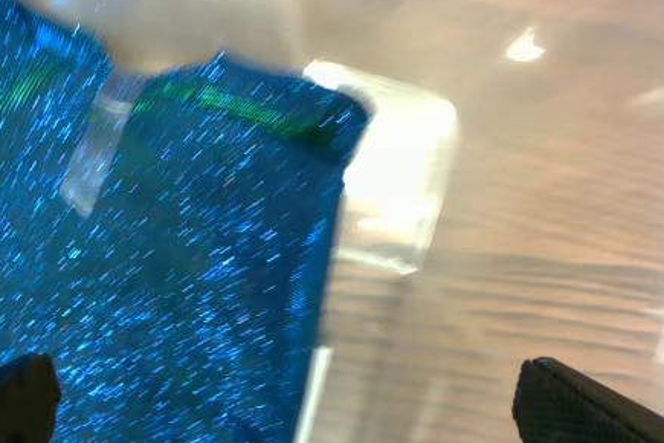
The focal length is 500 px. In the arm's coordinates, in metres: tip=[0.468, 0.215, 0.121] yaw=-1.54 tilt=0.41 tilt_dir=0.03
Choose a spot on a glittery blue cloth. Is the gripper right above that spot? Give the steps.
Glittery blue cloth: pixel (162, 287)
Going straight down, the gripper lands at: (287, 274)
Gap right in the picture ≈ -0.042 m
Gap up in the picture ≈ 0.003 m
Picture right, in the arm's axes = (cos(yaw), sin(yaw)) = (cos(-1.54), sin(-1.54)) = (0.031, -1.000)
Picture up, in the arm's axes = (-sin(yaw), cos(yaw)) = (1.000, 0.031)
Move = gap right · picture right + gap up · picture up = -0.042 · (0.031, -1.000) + 0.003 · (1.000, 0.031) = (0.002, 0.042) m
Target = tip + move = (0.468, 0.215) + (0.002, 0.042) = (0.470, 0.257) m
Length of the move = √(0.002² + 0.042²) = 0.042 m
Lined up (within 0.02 m)? 0.042 ≥ 0.02, so no
